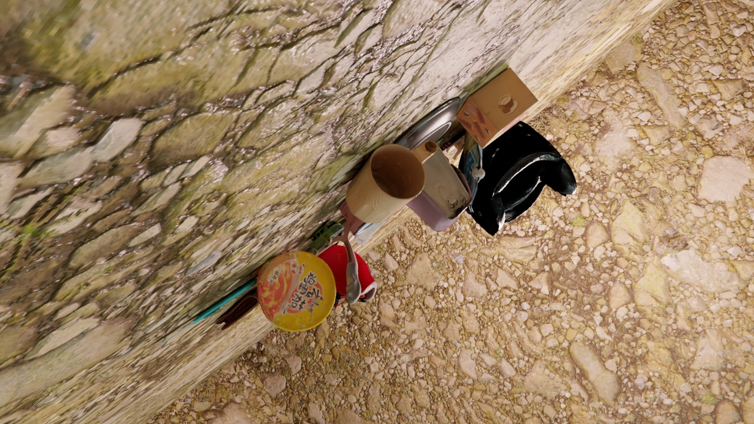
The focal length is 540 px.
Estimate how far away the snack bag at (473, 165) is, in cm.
108.0
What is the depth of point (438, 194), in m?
1.041
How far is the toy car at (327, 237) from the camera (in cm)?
102.7
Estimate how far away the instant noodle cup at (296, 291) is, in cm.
97.8
